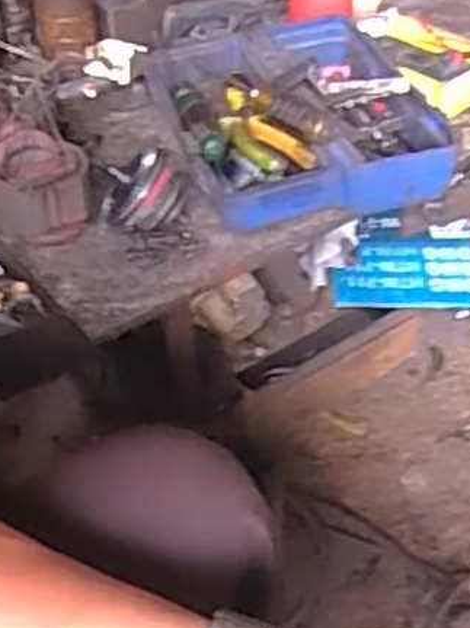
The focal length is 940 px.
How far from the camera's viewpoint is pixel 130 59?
104.2cm

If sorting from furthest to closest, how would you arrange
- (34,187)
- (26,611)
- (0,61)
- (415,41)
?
(415,41) > (0,61) > (34,187) > (26,611)

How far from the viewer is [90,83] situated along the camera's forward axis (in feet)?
3.438

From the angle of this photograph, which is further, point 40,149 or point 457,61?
point 457,61

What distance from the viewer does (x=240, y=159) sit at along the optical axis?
83.6 centimetres

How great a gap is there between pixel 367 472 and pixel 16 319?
1.413 ft

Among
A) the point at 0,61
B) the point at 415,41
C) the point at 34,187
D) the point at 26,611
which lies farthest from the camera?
the point at 415,41

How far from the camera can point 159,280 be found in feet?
2.718

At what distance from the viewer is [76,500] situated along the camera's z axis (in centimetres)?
45.1

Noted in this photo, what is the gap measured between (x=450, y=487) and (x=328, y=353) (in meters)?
0.195

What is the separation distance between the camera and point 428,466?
1.030 m

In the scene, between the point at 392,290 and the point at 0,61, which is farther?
the point at 392,290

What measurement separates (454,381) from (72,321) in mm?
525

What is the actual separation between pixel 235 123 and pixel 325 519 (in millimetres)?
429

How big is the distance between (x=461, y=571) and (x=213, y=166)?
1.544ft

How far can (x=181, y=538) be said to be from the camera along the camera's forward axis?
449 mm

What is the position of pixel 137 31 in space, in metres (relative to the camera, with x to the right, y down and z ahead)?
(-0.110, -0.319, 1.051)

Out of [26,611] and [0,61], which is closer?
[26,611]

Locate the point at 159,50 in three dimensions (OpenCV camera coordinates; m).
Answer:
(-0.079, -0.276, 0.975)

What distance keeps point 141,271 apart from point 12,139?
0.575 feet

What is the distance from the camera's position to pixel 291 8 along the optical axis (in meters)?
1.119

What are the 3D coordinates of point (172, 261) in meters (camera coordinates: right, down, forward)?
(-0.056, -0.047, 0.839)

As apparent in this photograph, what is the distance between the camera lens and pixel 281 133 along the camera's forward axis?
85.8 centimetres
